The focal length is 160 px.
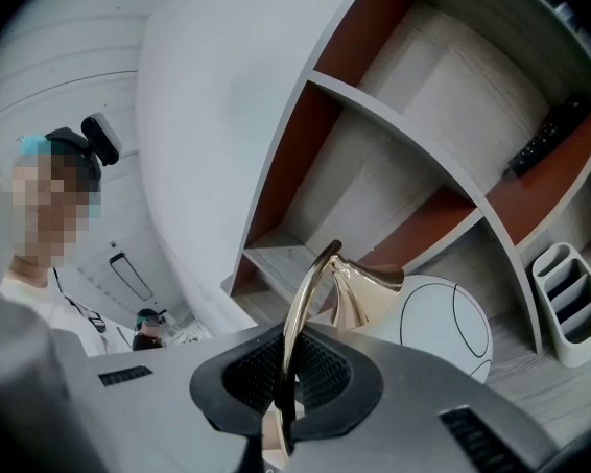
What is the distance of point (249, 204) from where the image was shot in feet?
1.575

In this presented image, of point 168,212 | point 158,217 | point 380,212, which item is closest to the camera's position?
point 380,212

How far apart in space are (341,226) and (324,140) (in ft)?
0.602

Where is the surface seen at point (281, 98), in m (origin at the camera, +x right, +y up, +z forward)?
(-0.032, 0.300, 0.281)

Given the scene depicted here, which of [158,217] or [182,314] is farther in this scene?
[182,314]

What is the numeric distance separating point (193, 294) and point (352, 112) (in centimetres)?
249.9

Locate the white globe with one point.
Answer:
[440, 325]

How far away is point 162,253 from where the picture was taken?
6.872 feet

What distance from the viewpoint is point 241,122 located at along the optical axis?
1.174 feet

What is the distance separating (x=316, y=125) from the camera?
0.222 meters

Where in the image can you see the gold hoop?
(297, 309)

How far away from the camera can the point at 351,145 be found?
0.261m

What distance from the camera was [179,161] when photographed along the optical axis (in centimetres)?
62.2

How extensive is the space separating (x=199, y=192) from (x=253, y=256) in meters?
0.487

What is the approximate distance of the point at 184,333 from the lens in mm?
3236

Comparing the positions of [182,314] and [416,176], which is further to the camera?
[182,314]

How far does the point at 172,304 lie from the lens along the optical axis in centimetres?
304.3

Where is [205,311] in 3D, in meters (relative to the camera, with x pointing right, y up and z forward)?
(-1.321, -1.089, 1.994)

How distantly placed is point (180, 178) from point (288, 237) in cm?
69.3
